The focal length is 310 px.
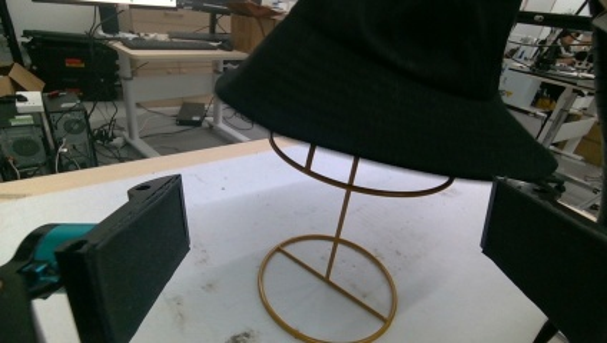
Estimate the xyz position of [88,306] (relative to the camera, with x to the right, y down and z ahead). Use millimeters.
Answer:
(-38, 24, 54)

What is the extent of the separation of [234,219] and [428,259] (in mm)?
277

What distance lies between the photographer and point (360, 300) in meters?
0.344

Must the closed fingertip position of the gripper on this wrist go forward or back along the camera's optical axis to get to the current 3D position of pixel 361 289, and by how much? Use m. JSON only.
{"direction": "forward", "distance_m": 0.251}

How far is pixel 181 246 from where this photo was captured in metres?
0.083

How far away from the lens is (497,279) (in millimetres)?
409

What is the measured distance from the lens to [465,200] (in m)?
0.586

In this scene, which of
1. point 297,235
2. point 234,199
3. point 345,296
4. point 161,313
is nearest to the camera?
point 161,313

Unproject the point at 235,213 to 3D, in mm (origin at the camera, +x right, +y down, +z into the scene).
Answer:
(-101, 62, 458)

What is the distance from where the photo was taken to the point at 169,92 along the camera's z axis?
2.002m

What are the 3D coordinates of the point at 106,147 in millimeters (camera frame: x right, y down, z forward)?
(-1197, -144, 1874)

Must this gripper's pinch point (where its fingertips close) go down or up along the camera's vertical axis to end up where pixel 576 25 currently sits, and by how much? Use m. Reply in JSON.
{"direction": "up", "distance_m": 0.510}

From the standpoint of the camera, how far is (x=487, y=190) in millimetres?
634

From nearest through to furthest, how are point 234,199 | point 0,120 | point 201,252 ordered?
point 201,252 < point 234,199 < point 0,120

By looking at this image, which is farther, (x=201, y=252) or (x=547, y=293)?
(x=201, y=252)

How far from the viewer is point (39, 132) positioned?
50.23 inches

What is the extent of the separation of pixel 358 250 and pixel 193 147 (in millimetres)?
1839

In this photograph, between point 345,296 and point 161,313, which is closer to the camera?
point 161,313

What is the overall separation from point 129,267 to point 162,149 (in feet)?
6.931

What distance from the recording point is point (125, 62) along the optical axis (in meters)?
1.661

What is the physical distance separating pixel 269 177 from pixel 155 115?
2.270 m

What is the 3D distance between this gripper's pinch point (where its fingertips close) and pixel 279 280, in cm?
27.6

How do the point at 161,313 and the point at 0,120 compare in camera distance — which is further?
the point at 0,120

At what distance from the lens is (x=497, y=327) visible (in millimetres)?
342

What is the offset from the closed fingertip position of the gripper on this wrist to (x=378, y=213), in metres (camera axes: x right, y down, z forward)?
(0.112, 0.061, 0.394)

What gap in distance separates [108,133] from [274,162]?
179.7cm

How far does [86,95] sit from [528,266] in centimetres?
304.7
